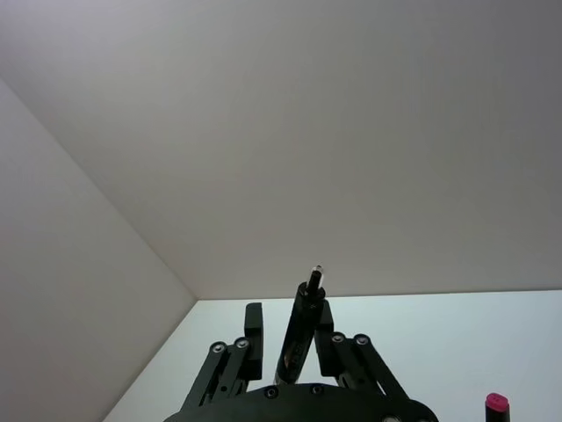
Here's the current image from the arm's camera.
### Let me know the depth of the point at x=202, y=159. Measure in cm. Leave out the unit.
62.7

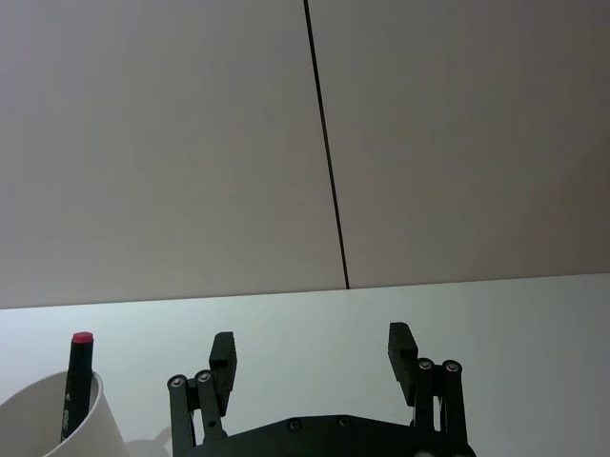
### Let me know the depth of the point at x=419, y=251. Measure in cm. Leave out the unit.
50.7

